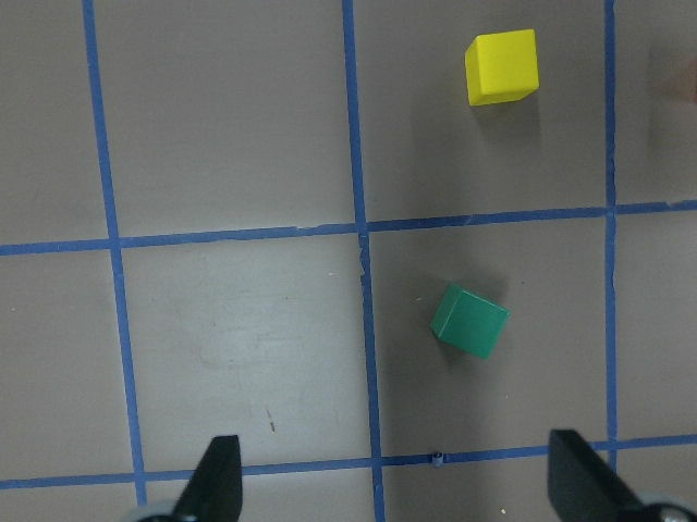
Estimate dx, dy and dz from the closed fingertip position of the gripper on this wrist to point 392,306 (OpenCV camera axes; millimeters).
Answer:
(28, -15, 337)

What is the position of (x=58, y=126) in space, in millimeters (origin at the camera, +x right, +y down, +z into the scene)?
(-276, -129, 474)

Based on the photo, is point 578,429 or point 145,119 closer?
point 145,119

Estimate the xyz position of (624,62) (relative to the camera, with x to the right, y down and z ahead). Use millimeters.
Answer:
(258, -190, 475)

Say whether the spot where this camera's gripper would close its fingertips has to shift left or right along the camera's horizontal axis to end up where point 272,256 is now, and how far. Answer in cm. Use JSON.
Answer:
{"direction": "left", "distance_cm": 8.9}

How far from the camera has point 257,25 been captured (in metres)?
0.467

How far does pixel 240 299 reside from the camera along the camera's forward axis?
494 millimetres

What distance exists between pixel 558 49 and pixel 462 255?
21.2 cm

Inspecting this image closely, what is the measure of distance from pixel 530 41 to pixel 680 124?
18.1cm

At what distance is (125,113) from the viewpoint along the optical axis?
474 mm

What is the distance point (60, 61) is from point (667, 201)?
592 mm

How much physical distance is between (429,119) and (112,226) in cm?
32.0

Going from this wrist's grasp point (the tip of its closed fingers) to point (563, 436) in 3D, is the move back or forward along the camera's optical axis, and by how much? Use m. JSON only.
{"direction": "back", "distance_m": 0.023}

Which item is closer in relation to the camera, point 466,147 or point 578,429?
point 466,147

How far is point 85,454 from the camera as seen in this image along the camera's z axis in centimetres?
50.8

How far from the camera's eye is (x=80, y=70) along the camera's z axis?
18.47 inches

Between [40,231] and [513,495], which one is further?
[513,495]

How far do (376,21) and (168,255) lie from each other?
29.6cm

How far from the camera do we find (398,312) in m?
0.498

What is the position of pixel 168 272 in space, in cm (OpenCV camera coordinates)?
(-17.8, 0.9, 49.0)

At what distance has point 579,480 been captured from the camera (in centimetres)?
12.4

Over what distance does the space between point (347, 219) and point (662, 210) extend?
1.006 ft

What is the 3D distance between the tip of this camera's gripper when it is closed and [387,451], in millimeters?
378

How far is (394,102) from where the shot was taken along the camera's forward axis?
1.563ft

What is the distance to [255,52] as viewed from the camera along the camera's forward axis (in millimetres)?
470
